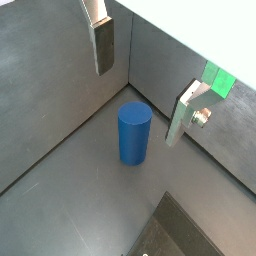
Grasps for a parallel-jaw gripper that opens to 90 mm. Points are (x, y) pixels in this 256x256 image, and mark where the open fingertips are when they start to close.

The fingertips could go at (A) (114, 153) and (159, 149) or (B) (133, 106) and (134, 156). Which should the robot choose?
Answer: B

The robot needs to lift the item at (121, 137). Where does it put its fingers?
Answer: [[114, 129], [153, 127]]

